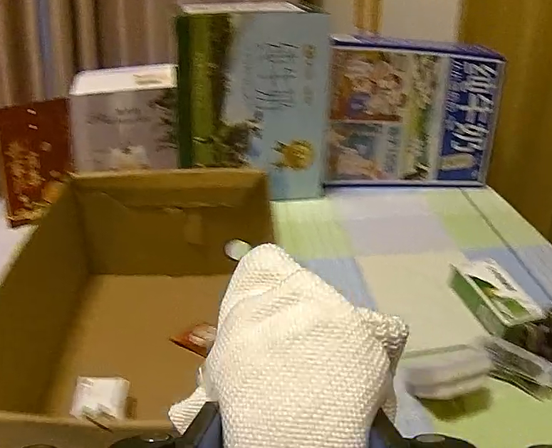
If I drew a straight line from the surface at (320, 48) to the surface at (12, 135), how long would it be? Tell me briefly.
The real-world distance between the surface at (320, 48) and the surface at (12, 135) is approximately 41.8 cm.
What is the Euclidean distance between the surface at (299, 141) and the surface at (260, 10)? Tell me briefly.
Going straight from the surface at (299, 141) to the surface at (260, 10) covers 19.1 cm.
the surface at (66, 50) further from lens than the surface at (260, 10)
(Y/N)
Y
